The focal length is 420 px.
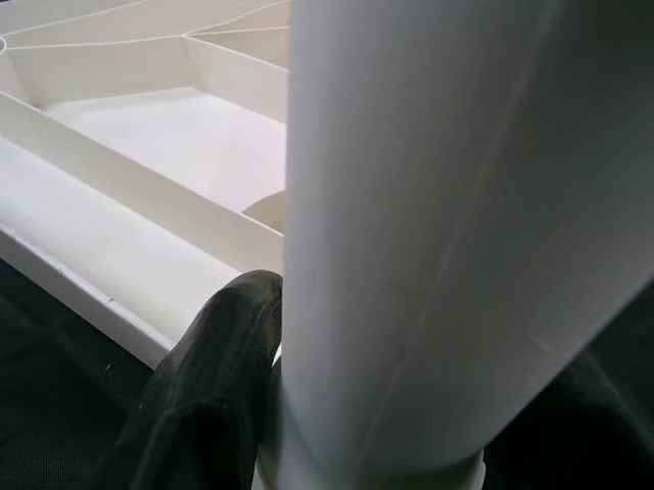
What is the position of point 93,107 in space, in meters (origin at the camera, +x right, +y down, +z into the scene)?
(-0.142, -0.080, 0.251)

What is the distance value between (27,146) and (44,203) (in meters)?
0.048

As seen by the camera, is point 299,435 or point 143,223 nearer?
point 299,435

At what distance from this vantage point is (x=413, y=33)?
43mm

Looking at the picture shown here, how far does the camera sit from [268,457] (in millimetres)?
70

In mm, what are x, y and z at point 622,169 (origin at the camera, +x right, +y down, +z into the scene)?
(32, -7, 44)

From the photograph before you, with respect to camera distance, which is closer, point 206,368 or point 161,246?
point 206,368

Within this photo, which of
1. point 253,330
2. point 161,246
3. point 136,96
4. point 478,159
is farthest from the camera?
point 136,96

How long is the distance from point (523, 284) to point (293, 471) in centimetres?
4.6

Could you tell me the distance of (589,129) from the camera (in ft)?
0.138

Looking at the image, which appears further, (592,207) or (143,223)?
(143,223)

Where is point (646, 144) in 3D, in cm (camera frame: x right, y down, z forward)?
(3.3, -1.0, 4.3)

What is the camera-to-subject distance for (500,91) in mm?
42

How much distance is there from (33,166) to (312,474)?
203 millimetres

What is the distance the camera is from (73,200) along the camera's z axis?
7.12 inches

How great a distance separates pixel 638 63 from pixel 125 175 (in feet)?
0.582

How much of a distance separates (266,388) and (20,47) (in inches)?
11.47

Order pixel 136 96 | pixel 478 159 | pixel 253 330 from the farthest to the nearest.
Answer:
1. pixel 136 96
2. pixel 253 330
3. pixel 478 159

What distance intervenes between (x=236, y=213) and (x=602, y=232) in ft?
0.384

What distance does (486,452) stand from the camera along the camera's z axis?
64 mm

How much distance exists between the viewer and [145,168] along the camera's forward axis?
0.544ft

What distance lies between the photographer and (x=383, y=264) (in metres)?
0.053

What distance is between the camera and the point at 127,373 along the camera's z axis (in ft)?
0.447
